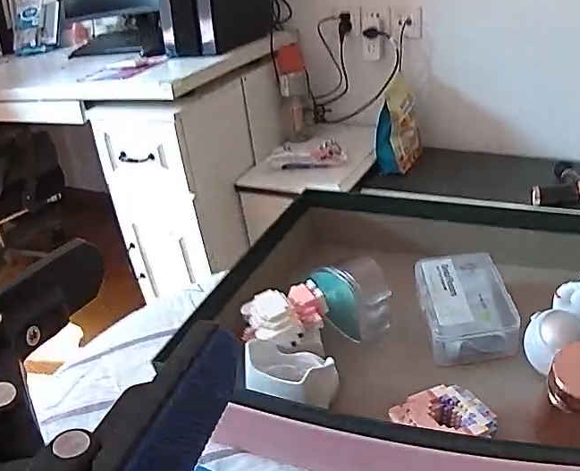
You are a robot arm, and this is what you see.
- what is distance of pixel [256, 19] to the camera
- About 1.39 m.
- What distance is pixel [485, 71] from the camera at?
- 1.31 m or so.
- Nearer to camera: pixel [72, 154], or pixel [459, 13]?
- Pixel [459, 13], I think.
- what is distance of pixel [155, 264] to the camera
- Close to 1.44 m.
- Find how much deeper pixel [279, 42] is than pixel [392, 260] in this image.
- Roughly 0.97 m farther from the camera.
